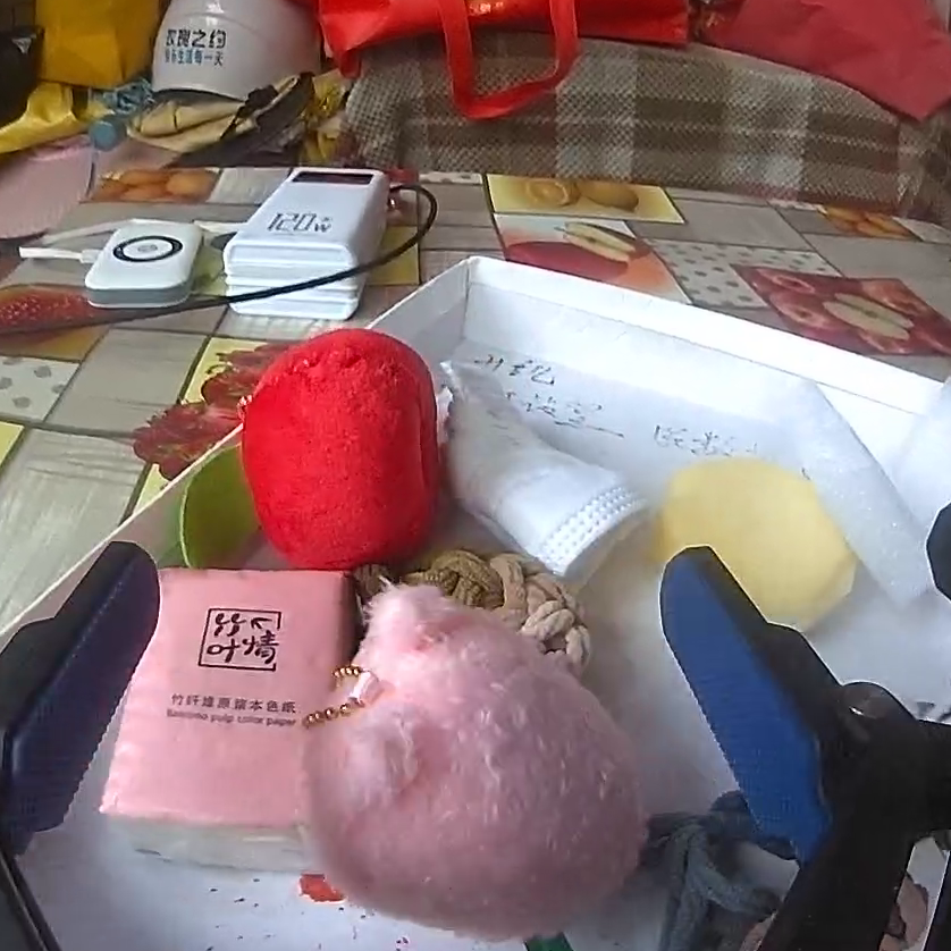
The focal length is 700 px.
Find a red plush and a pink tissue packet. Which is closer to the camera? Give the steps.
Red plush: at (338, 424), depth ≈ 16.6 cm
Pink tissue packet: at (205, 773), depth ≈ 11.7 cm
Comparison: 11.7 < 16.6
Closer to the camera: pink tissue packet
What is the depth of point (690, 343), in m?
0.274
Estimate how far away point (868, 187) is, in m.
0.638
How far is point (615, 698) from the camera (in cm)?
16.5
